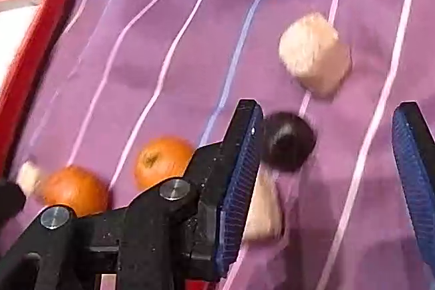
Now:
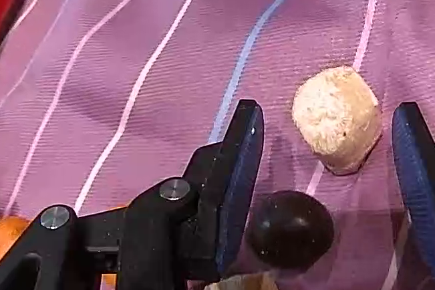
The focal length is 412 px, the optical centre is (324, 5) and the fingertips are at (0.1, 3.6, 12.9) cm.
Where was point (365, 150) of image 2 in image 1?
[338, 76]
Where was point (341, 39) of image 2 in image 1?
[319, 1]
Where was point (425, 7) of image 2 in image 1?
out of view
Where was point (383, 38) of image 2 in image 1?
out of view
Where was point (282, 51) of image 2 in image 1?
[276, 15]
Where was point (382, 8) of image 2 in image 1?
out of view
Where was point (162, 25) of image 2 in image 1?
[185, 10]
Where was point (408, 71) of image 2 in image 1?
[368, 19]
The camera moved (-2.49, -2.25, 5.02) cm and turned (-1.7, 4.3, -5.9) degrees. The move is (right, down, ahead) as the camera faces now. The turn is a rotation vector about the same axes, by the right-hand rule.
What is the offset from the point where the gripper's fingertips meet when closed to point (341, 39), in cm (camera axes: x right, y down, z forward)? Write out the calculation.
In image 1: (319, 1)
Lens distortion: small
Without the rotation = (319, 1) rotated by (1.7, -4.3, 5.9) degrees = (289, -13)
Shift in x = 289 - 341 = -52 px
Pixels from centre = 289 - 324 = -35 px
Depth = (focal length * move right - pixels from centre * move ahead) / shift = (412 * (-2.49) - (-35) * 5.02) / (-52) = (-1025.88 - (-175.7)) / (-52) = -850.18 / (-52) = 16.3 cm
Right of the camera = (x - centre x) * depth / focal length = (341 - 324) * 16.3 / 412 = 0.7 cm
Down from the camera = (y - centre y) * depth / focal length = (39 - 5) * 16.3 / 412 = 1.3 cm
From the fingertips = (right, down, depth) - fingertips = (0.7, 1.3, 16.3) - (0.1, 3.6, 12.9) = (0.6, -2.3, 3.4) cm
If I closed now, would that point be between the fingertips? no
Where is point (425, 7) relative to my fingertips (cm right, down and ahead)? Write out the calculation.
In image 1: out of view, so can't triangulate
Depth ≈ 16.2 cm
Right of the camera = (x - centre x) * depth / focal length = (425 - 324) * 16.2 / 412 = 4.0 cm
Down from the camera = (y - centre y) * depth / focal length = (7 - 5) * 16.2 / 412 = 0.1 cm
From the fingertips = (right, down, depth) - fingertips = (4.0, 0.1, 16.2) - (0.1, 3.6, 12.9) = (3.9, -3.5, 3.3) cm
If I closed now, would that point be between the fingertips? no
